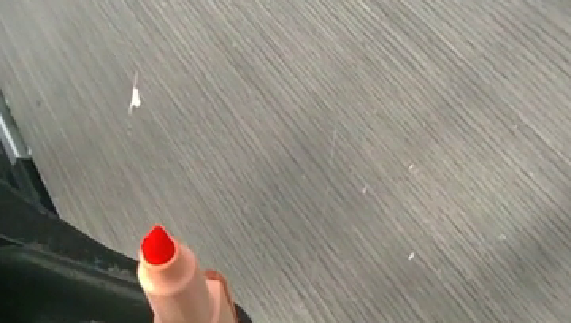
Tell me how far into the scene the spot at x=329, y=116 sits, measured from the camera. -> ~11.8 inches.
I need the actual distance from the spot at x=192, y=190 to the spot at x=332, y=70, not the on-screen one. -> ~3.9 inches.
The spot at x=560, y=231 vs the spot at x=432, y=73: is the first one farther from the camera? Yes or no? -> No.
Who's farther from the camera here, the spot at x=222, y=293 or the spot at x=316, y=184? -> The spot at x=316, y=184.
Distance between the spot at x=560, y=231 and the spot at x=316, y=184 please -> ~4.1 inches.
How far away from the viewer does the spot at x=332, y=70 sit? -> ~11.9 inches.
